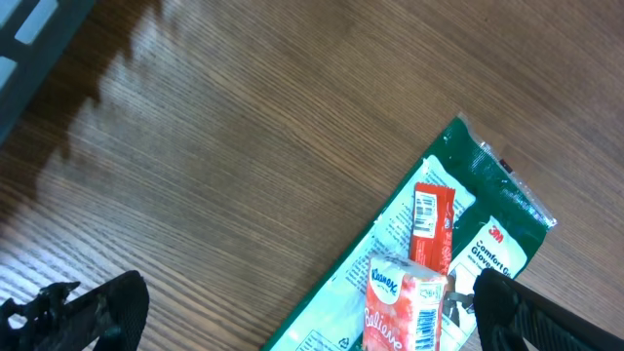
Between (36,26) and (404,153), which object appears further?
(404,153)

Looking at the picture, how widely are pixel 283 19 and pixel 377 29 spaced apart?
2.87 inches

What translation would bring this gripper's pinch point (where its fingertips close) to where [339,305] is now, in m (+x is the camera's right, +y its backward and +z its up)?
(0.020, -0.134, -0.060)

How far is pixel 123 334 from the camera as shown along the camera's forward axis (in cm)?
8.2

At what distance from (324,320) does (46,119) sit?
0.746ft

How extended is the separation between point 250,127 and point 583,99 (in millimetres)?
299

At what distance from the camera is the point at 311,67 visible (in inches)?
9.17

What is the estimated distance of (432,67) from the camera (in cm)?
25.3

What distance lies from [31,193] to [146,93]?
95 mm

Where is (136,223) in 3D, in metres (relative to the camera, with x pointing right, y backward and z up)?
(-0.119, -0.211, -0.032)

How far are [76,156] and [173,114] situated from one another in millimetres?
66

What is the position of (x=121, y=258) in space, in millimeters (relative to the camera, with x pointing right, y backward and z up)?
(-128, -210, -55)

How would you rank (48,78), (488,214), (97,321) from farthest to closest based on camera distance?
(488,214)
(48,78)
(97,321)

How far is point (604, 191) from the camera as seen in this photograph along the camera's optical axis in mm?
292

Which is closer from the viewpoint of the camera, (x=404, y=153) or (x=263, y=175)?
(x=263, y=175)

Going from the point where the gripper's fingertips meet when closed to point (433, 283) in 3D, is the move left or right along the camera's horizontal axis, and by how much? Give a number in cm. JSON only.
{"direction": "right", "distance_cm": 7.1}

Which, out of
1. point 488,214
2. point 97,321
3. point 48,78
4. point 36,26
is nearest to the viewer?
point 97,321

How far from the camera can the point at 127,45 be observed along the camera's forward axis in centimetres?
20.7

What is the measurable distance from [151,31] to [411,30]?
191 millimetres

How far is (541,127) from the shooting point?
0.28 meters

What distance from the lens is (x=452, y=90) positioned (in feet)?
0.84

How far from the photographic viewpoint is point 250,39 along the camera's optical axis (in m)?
0.22

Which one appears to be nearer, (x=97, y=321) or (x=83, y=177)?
(x=97, y=321)

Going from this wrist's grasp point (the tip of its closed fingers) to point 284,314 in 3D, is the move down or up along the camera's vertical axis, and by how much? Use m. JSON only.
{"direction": "down", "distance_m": 0.068}

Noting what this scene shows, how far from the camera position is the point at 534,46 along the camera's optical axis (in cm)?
27.3

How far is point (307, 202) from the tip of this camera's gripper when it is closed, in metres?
0.14

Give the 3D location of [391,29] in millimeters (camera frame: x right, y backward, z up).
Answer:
(61, -245, 114)
